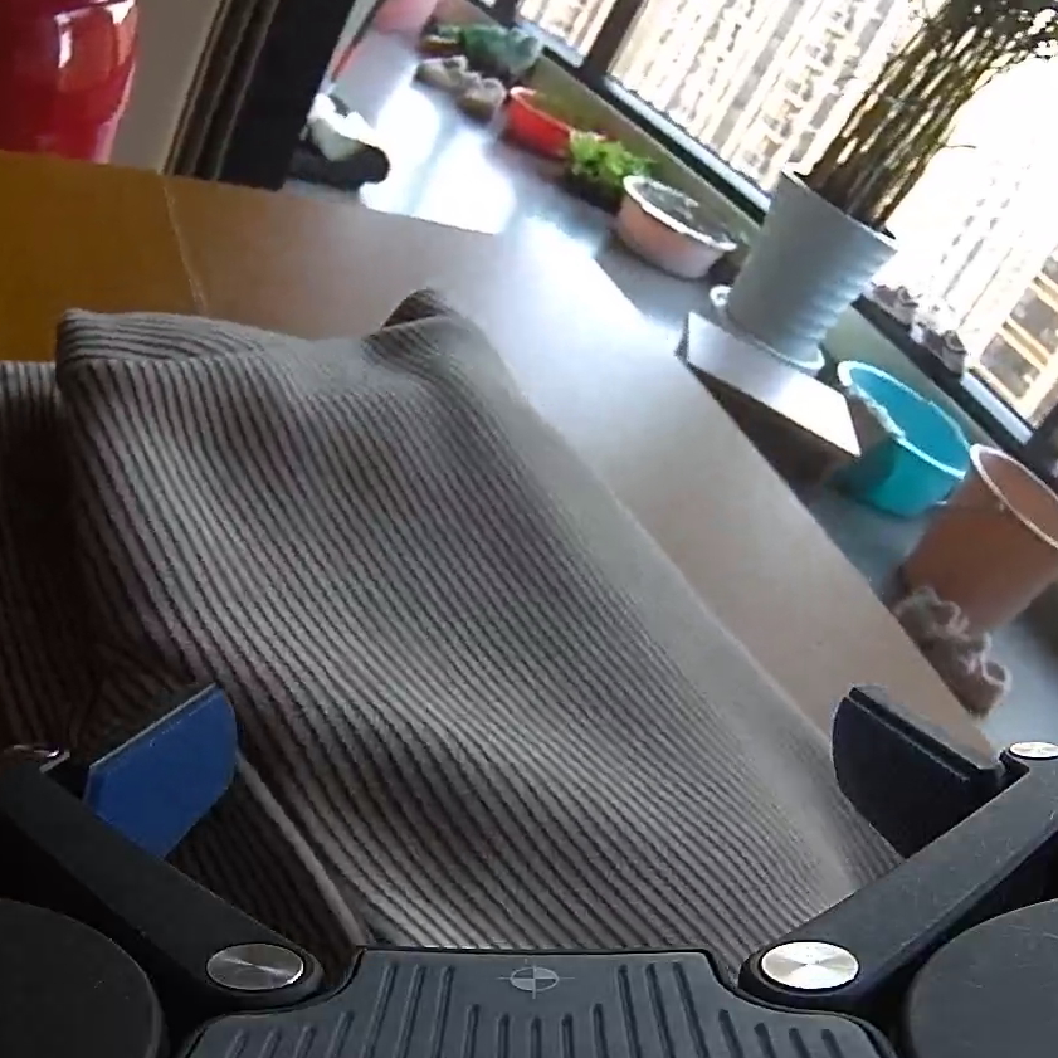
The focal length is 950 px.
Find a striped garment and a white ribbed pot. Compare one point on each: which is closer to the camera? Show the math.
Striped garment: pixel (502, 734), depth ≈ 20.3 cm
White ribbed pot: pixel (810, 262), depth ≈ 195.2 cm
Depths: 20.3 < 195.2
Closer: striped garment
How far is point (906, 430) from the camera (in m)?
1.905
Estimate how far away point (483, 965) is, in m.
0.062
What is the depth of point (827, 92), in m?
2.435
